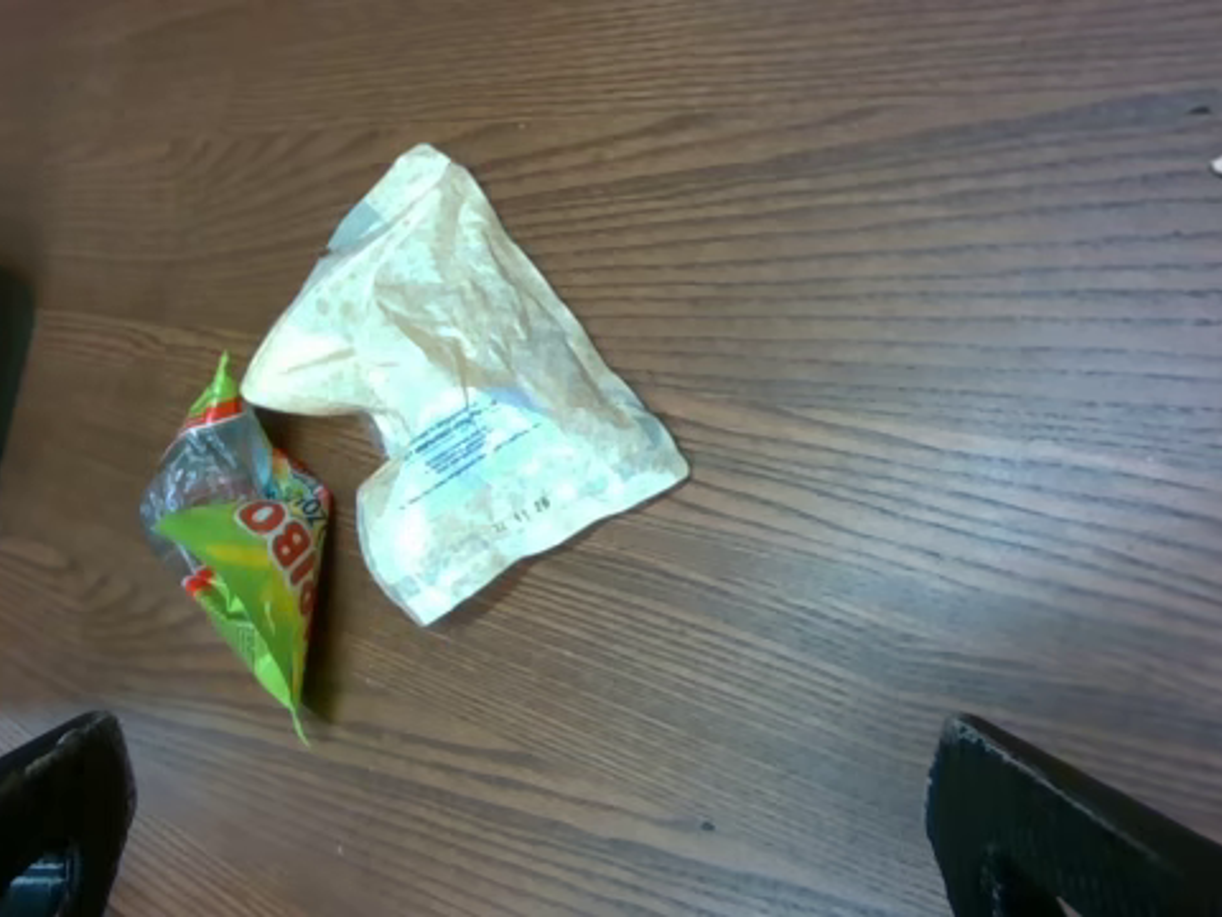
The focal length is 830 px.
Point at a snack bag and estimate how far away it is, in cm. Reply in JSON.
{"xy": [235, 505], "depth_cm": 39.5}
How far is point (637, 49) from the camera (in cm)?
37.0
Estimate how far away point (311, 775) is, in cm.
41.5
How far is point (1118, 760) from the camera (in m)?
0.251
